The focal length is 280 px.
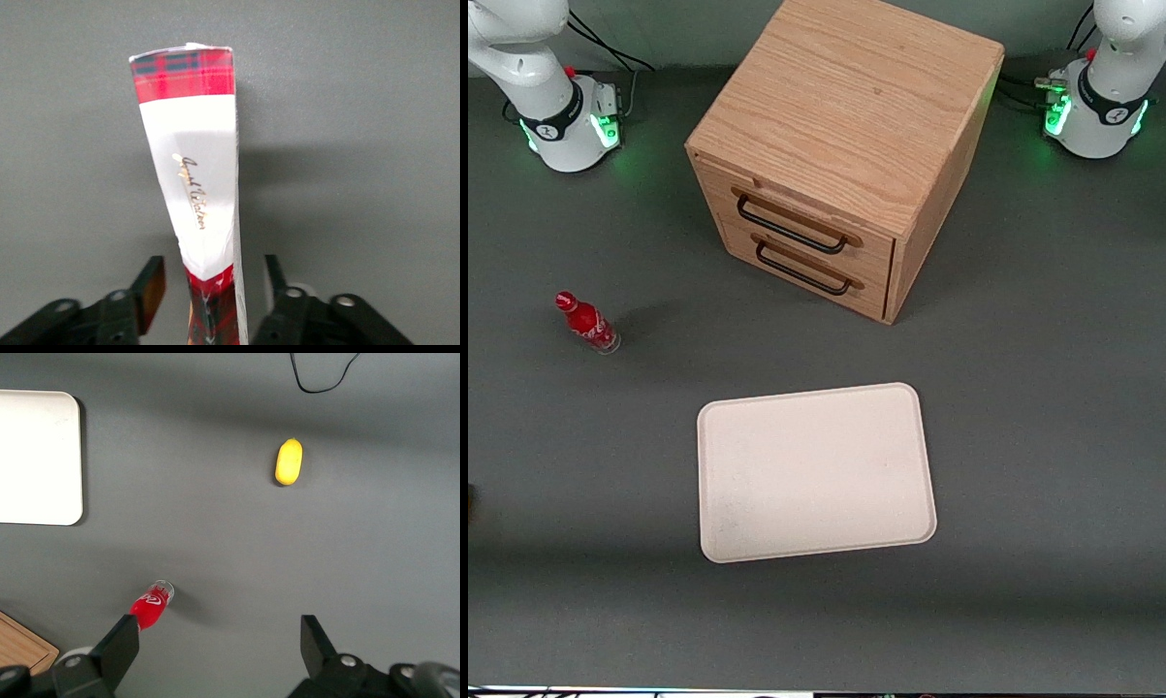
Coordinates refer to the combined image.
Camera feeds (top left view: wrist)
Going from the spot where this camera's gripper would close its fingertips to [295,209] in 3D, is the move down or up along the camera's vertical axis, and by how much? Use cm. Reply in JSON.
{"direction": "up", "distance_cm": 2.6}

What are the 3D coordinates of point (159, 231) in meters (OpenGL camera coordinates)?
(-0.060, -0.046, -0.233)

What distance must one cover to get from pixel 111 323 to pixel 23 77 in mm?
209

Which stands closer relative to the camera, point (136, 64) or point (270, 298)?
point (136, 64)

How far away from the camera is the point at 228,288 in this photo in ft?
0.42

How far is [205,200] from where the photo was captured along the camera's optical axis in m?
0.11

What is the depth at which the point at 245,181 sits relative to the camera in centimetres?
22.2

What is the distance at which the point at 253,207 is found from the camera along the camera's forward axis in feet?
0.74

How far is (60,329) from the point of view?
0.10 m

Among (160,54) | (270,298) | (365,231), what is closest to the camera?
(160,54)

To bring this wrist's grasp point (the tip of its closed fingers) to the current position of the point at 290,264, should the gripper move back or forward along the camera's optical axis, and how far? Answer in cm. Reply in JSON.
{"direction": "forward", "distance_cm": 7.2}

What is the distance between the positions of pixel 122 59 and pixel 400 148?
0.22 meters

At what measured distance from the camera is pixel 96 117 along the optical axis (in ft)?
0.70

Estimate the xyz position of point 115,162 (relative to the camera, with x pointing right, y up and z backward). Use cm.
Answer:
(-9.2, 1.1, -22.2)

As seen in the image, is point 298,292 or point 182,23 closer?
point 298,292

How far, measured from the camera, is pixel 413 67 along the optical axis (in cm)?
20.0

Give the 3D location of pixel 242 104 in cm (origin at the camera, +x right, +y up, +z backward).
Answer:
(0.8, 5.3, -21.0)

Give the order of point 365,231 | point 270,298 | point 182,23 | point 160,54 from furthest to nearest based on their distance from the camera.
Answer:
point 365,231 → point 182,23 → point 270,298 → point 160,54

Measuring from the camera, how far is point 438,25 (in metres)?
0.19

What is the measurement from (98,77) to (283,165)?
0.16 m

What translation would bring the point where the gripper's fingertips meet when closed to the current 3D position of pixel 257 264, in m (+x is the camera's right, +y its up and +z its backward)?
(0.033, -0.023, -0.073)

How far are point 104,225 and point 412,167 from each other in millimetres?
252

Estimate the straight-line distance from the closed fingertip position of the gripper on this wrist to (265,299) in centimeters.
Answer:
10.6

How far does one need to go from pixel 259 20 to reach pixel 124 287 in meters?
0.24

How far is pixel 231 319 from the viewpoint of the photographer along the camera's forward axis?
0.13 m

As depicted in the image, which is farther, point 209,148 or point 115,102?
point 115,102

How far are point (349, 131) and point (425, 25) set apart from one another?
0.284ft
